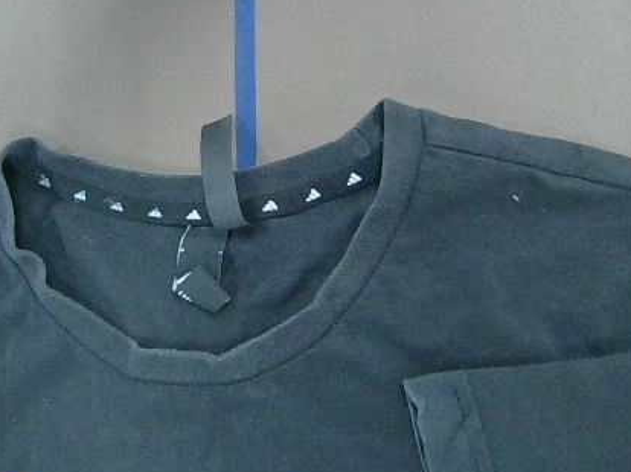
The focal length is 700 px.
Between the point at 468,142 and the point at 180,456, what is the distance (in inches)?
7.25

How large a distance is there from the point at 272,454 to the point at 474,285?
0.368 ft

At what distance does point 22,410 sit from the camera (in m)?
0.330

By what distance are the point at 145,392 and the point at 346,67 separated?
0.563ft

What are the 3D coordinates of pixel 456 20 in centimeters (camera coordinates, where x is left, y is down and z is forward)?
(-6.0, -9.2, 30.4)

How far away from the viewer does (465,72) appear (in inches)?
11.89

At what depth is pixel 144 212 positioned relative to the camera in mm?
325

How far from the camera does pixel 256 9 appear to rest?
322mm

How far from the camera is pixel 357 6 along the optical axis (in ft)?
1.027

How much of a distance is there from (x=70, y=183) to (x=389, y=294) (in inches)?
6.33

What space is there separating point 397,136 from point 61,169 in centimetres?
16.1

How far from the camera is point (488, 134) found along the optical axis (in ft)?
0.943

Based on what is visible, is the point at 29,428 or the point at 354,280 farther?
the point at 29,428

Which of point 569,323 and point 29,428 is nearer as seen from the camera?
point 569,323

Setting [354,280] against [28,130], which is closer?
[354,280]

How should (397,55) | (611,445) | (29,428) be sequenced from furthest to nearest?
(29,428) > (397,55) > (611,445)

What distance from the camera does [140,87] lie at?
1.091 feet

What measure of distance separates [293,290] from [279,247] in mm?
20

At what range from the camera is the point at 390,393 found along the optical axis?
29.6cm

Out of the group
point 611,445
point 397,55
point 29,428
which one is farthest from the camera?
point 29,428

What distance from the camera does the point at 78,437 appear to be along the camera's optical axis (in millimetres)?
323

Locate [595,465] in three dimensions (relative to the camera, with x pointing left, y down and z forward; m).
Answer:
(-0.105, 0.087, 0.277)

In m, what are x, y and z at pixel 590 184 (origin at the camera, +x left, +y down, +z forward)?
(-0.107, -0.020, 0.284)
